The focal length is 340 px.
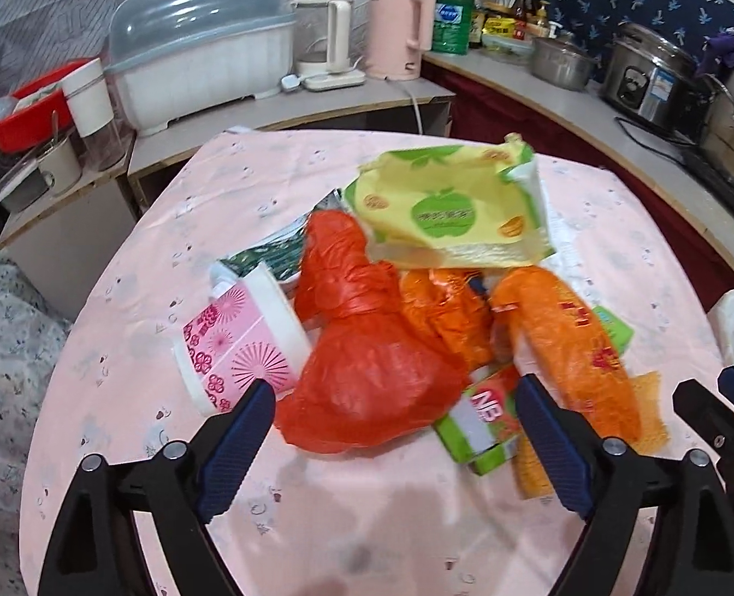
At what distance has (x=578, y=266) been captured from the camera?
284 mm

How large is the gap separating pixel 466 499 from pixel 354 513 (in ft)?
0.220

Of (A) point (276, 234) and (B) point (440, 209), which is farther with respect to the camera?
(A) point (276, 234)

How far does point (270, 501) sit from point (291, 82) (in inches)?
28.14

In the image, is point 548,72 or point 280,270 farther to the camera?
point 548,72

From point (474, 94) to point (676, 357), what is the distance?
69.3 centimetres

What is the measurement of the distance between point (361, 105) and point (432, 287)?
1.653ft

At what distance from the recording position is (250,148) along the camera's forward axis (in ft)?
1.381

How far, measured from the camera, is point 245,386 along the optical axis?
0.611 ft

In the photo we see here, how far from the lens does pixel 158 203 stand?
0.351 metres

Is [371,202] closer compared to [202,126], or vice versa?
[371,202]

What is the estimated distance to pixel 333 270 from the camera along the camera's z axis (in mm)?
200

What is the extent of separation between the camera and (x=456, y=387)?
16.1 cm

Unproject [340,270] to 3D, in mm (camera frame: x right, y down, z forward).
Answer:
(-16, -16, 200)

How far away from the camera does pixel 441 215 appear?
0.751 feet

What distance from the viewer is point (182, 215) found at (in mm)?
334

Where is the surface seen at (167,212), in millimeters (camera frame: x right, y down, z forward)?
(-239, -98, 339)
